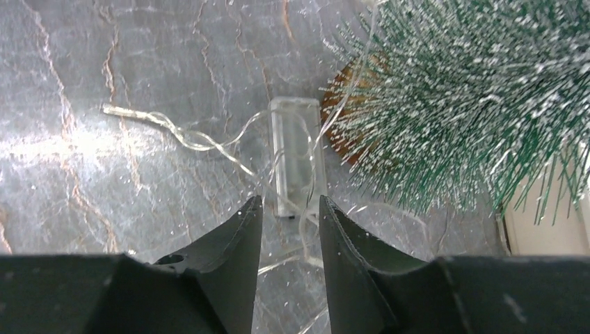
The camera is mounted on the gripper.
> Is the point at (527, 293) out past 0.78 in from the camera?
Yes.
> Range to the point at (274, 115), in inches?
7.8 in.
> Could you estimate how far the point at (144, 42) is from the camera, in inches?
7.1 in.
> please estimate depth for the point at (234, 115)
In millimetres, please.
195 mm.
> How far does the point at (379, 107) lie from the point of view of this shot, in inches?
6.1 in.
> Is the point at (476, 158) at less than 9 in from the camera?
Yes.
